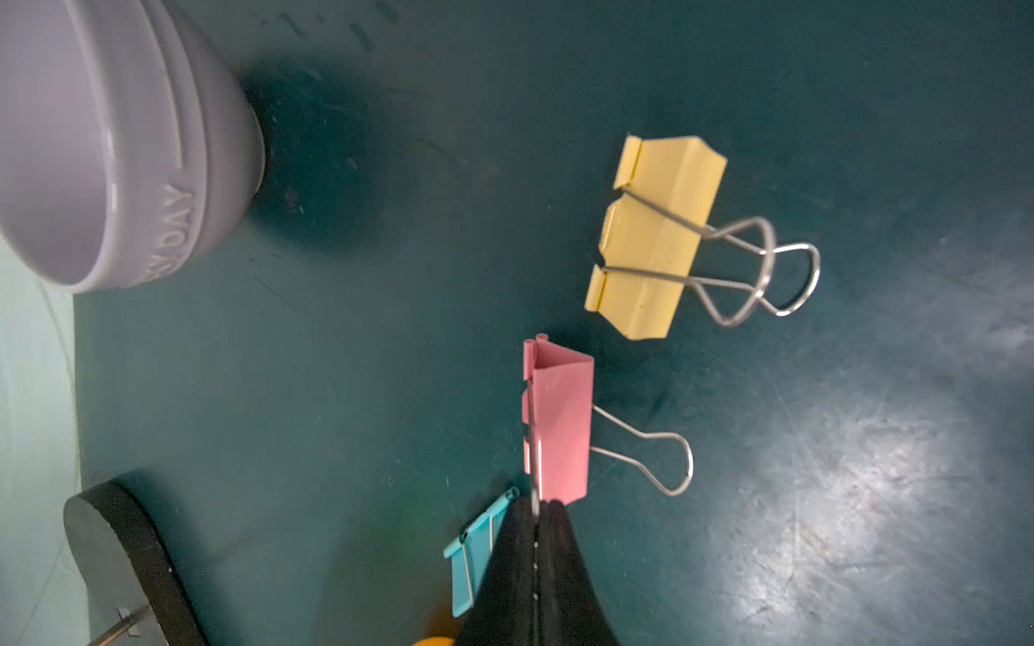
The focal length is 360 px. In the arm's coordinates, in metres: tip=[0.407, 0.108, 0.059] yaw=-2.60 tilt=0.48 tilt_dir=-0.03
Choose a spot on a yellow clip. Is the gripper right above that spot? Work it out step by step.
Yellow clip: at (655, 235)
Where the gripper would land: (564, 459)
Gap right in the image ≈ 0.024 m
Gap up in the image ≈ 0.069 m
Image right, in the arm's axes = (cos(yaw), sin(yaw)) = (cos(-2.60), sin(-2.60)) = (-0.857, -0.516)
Image up, in the arm's axes = (-sin(yaw), cos(yaw)) = (0.516, -0.857)
Move = gap right × image right + gap up × image up = 0.024 × (-0.857, -0.516) + 0.069 × (0.516, -0.857) = (0.015, -0.072) m
Goal = tip + move = (0.407, 0.108) + (0.015, -0.072) = (0.422, 0.036) m
Length of the move = √(0.015² + (-0.072)²) = 0.074 m
Lined up (within 0.02 m)? 0.074 ≥ 0.02, so no
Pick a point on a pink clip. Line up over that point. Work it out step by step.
Pink clip: at (559, 424)
Where the gripper would land: (564, 459)
Gap right in the image ≈ -0.001 m
Gap up in the image ≈ 0.011 m
Image right, in the arm's axes = (cos(yaw), sin(yaw)) = (cos(-2.60), sin(-2.60)) = (-0.857, -0.516)
Image up, in the arm's axes = (-sin(yaw), cos(yaw)) = (0.516, -0.857)
Move = gap right × image right + gap up × image up = -0.001 × (-0.857, -0.516) + 0.011 × (0.516, -0.857) = (0.007, -0.009) m
Goal = tip + move = (0.407, 0.108) + (0.007, -0.009) = (0.414, 0.099) m
Length of the move = √(0.007² + (-0.009)²) = 0.011 m
Lined up to begin with (within 0.02 m)? 0.011 < 0.02, so yes
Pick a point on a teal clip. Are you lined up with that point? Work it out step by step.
Teal clip: at (475, 554)
Where the gripper would land: (564, 459)
Gap right in the image ≈ -0.040 m
Gap up in the image ≈ -0.057 m
Image right, in the arm's axes = (cos(yaw), sin(yaw)) = (cos(-2.60), sin(-2.60)) = (-0.857, -0.516)
Image up, in the arm's axes = (-sin(yaw), cos(yaw)) = (0.516, -0.857)
Move = gap right × image right + gap up × image up = -0.040 × (-0.857, -0.516) + (-0.057) × (0.516, -0.857) = (0.005, 0.069) m
Goal = tip + move = (0.407, 0.108) + (0.005, 0.069) = (0.412, 0.177) m
Length of the move = √(0.005² + 0.069²) = 0.069 m
Lined up (within 0.02 m)? 0.069 ≥ 0.02, so no
